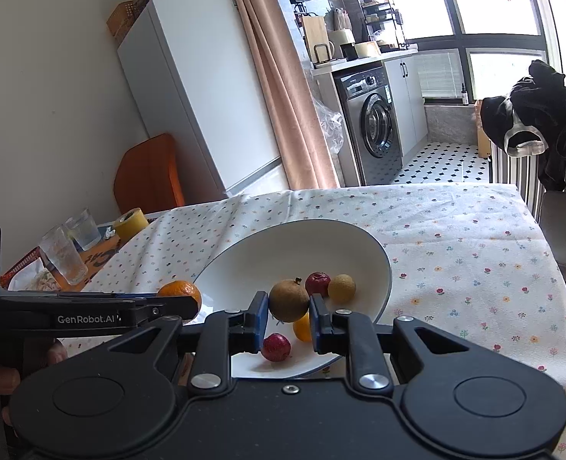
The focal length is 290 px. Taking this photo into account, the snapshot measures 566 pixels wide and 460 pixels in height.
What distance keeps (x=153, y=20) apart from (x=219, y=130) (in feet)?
1.757

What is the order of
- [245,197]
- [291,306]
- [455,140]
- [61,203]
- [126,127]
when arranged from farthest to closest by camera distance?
1. [455,140]
2. [126,127]
3. [61,203]
4. [245,197]
5. [291,306]

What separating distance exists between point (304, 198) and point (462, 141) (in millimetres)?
2475

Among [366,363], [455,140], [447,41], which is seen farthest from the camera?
[455,140]

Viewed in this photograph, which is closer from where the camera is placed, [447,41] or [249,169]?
[249,169]

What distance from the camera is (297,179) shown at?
1319 mm

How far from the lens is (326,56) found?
1492 millimetres

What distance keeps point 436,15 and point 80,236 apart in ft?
9.549

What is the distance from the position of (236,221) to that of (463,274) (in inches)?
13.54

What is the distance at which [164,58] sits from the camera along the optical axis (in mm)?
866

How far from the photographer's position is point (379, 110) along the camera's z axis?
1.722 metres

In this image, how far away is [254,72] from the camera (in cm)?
109.0

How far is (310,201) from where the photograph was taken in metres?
0.466

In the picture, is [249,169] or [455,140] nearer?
[249,169]

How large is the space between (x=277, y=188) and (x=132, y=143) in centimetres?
80.1

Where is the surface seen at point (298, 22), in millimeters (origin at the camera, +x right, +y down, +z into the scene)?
(81, -1198, 1331)

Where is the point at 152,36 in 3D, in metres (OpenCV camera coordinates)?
(-0.507, -0.740, 0.830)

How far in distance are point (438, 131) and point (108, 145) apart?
264.8cm

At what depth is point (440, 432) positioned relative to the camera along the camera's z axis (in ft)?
0.118

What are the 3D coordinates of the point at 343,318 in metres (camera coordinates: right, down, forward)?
(0.021, 0.030, 0.094)

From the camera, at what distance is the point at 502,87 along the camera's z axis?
1.703 meters

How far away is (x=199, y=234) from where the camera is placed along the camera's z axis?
0.494 metres

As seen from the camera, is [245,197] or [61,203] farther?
[61,203]
